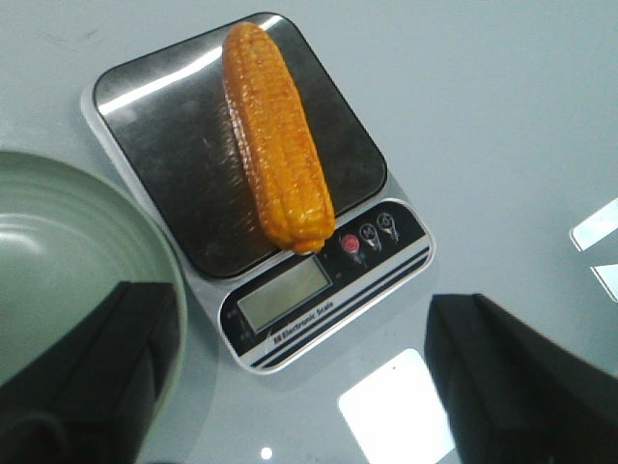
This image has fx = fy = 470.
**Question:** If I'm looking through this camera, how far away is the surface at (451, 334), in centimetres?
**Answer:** 9.2cm

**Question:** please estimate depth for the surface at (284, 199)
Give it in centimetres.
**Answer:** 23.7cm

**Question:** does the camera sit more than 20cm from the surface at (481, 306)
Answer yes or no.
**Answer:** No

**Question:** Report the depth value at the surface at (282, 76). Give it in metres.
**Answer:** 0.259m

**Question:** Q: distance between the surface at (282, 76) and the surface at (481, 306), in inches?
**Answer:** 7.6in

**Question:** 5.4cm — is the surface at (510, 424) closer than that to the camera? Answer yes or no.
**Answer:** No

